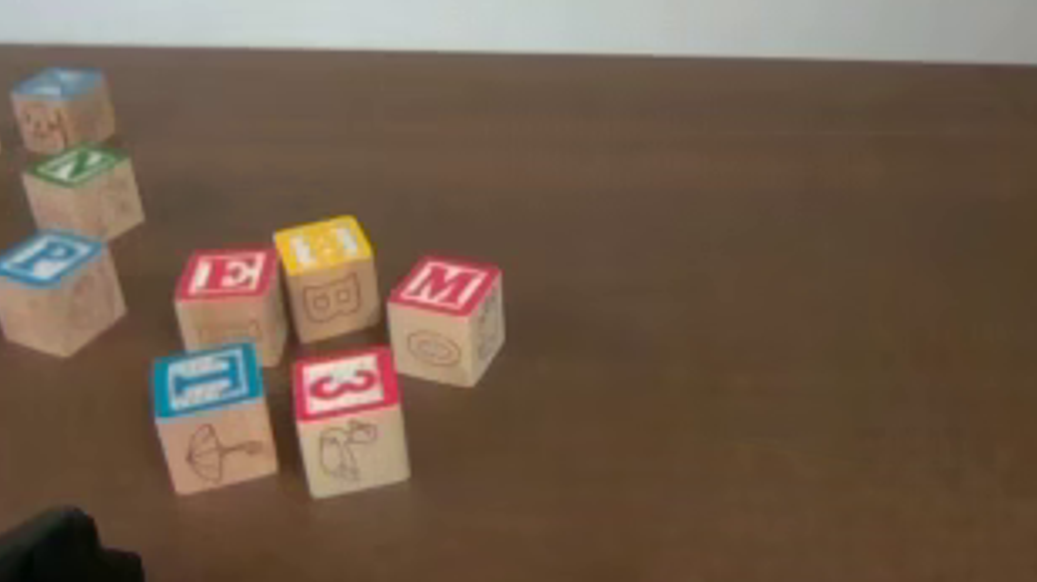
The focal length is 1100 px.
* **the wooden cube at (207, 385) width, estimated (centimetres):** 3
